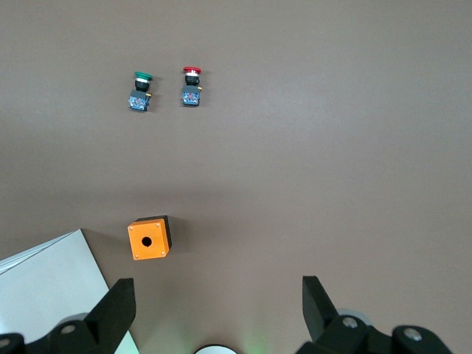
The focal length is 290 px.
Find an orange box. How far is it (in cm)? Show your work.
Location: (150, 232)
Opposite edges: (146, 218), (153, 257)
Apparent size = sqrt((153 - 146)**2 + (257 - 218)**2) = 40 px
Physical size ~ 8.7 cm
Depth = focal length * physical size / apparent size = 290 * 8.7 / 40 = 63.1 cm
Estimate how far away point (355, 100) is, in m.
0.629
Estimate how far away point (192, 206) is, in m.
0.667
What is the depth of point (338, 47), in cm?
61.4
